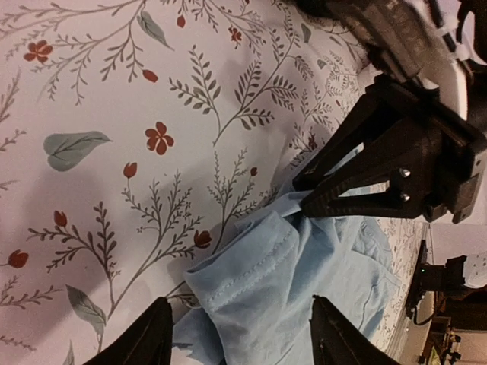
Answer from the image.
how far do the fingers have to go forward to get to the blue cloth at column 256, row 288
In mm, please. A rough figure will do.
Still 25 millimetres.
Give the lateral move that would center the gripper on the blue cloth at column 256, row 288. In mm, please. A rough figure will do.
About 7 millimetres to the right.
